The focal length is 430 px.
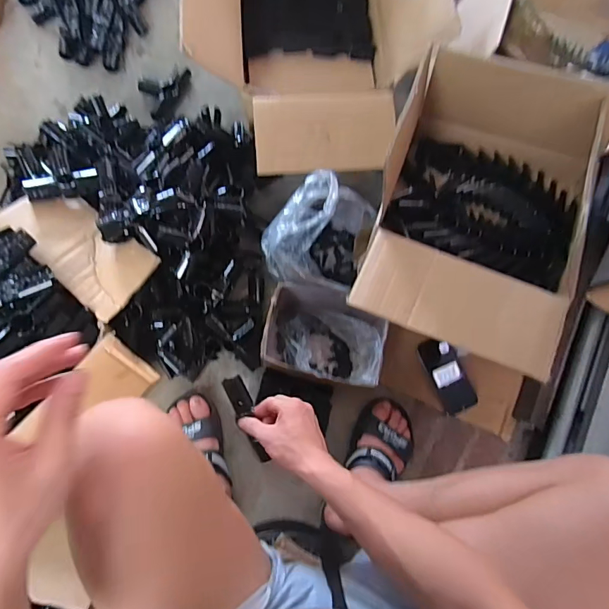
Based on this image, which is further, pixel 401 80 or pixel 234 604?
pixel 401 80

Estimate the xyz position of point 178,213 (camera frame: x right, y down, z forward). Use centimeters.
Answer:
(-21.3, -15.2, 71.5)

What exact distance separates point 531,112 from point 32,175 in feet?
2.945

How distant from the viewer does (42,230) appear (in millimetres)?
695

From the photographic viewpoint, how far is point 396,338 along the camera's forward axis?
844 millimetres

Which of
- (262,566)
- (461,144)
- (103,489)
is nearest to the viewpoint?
(103,489)

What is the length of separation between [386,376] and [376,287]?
271 mm

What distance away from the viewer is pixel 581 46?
2.528 ft

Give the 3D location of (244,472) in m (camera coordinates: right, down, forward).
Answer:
(-0.109, 0.305, 0.759)

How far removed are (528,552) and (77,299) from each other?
0.676 metres

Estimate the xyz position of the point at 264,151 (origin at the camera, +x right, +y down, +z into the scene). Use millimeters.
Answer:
(-77, -288, 816)

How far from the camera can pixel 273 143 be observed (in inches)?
32.18

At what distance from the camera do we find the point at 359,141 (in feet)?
2.599

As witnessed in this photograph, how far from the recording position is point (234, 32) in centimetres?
83.4

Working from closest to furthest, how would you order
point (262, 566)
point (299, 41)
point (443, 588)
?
point (443, 588) < point (262, 566) < point (299, 41)

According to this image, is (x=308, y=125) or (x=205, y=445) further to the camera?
(x=308, y=125)

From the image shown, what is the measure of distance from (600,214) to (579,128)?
28.3cm

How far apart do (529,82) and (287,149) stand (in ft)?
1.375

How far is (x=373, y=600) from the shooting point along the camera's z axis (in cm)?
49.1

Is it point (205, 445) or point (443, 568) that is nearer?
point (443, 568)

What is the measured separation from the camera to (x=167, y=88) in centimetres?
91.5

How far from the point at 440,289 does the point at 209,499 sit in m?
0.461

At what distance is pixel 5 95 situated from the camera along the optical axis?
2.964 ft
